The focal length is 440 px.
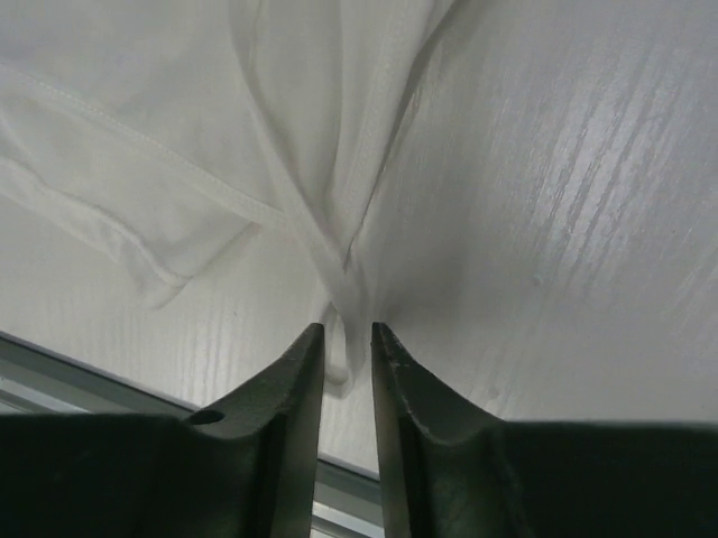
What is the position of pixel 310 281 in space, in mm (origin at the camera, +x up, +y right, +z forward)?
(-3, -17, 151)

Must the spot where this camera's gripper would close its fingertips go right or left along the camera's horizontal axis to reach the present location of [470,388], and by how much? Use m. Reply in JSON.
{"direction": "right", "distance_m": 0.043}

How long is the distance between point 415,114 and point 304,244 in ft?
0.176

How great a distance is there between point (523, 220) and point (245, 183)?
0.086 m

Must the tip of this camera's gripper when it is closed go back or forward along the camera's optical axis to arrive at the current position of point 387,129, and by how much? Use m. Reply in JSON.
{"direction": "back", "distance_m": 0.025}

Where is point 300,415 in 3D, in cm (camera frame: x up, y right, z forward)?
(-3.0, -1.2, 9.2)

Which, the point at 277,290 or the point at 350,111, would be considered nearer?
the point at 350,111

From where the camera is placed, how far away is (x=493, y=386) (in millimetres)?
151

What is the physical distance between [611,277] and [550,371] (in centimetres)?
3.7

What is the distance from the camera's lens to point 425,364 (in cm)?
15.4

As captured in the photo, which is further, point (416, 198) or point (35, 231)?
point (35, 231)

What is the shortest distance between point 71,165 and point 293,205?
0.087 metres

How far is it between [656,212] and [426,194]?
2.41 inches

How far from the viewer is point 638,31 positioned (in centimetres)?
10.1

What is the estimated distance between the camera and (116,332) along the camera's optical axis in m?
0.188

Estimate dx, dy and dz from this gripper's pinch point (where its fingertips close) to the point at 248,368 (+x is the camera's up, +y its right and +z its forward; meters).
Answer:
(-0.018, -0.041, 0.027)

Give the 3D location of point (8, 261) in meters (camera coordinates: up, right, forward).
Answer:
(0.005, -0.151, 0.187)

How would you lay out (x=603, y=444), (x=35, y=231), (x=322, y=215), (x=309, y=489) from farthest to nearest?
(x=35, y=231) > (x=322, y=215) > (x=309, y=489) > (x=603, y=444)

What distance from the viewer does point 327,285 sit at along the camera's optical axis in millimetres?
150

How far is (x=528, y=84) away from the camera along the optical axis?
11.1 cm

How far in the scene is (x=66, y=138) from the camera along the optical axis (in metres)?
0.153

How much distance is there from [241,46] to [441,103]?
59 millimetres

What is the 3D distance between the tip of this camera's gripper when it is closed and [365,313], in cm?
0.9

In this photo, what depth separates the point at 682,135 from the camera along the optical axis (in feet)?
0.352

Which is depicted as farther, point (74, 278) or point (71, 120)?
point (74, 278)

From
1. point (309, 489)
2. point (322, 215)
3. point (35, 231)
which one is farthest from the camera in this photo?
point (35, 231)

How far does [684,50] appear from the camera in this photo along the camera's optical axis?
0.101 metres
